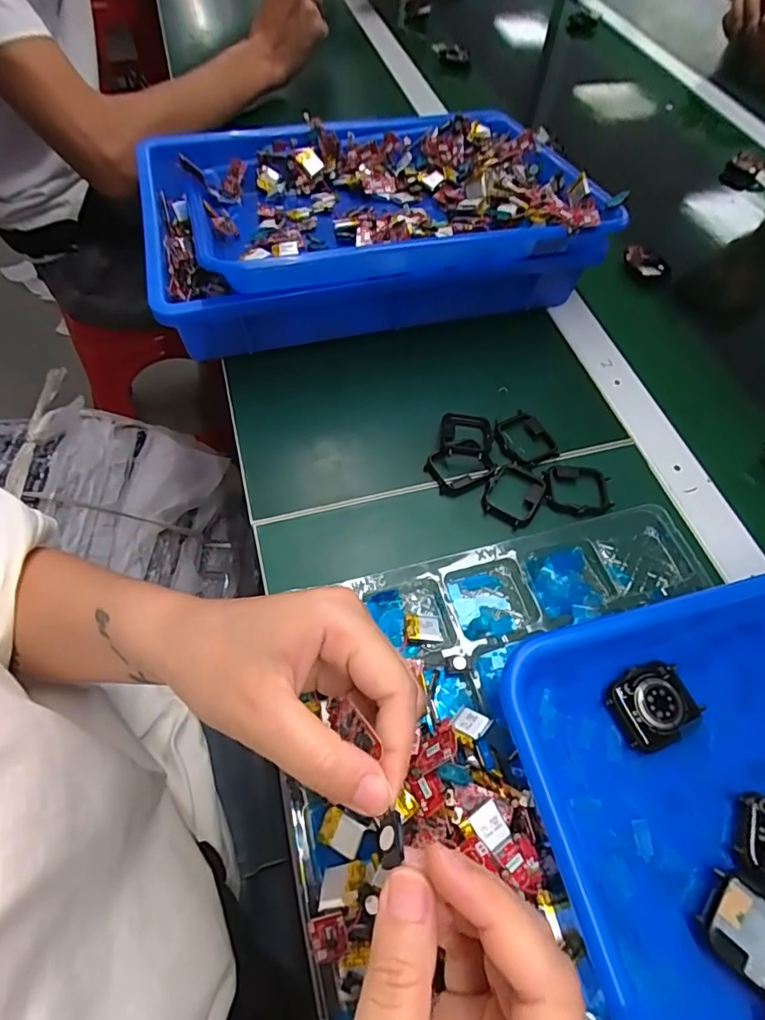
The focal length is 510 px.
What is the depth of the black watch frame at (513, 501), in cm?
35.5
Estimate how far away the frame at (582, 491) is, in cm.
35.8
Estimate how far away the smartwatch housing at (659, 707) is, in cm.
26.5
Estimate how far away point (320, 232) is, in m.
0.414
